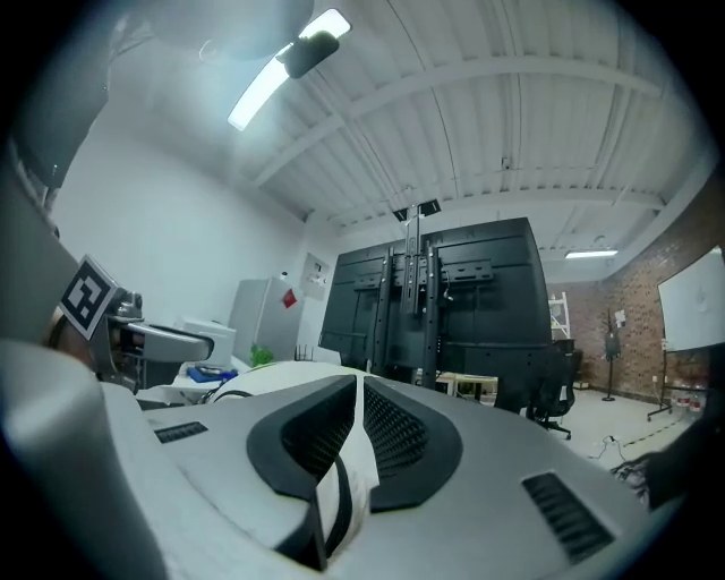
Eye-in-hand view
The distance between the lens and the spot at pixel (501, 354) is 20.2 in.
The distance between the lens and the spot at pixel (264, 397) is 2.7 in.
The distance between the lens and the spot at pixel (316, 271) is 105.8 in.
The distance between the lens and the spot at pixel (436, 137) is 55.6 in.
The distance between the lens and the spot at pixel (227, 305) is 65.5 in.
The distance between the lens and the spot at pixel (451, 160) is 64.4 in.
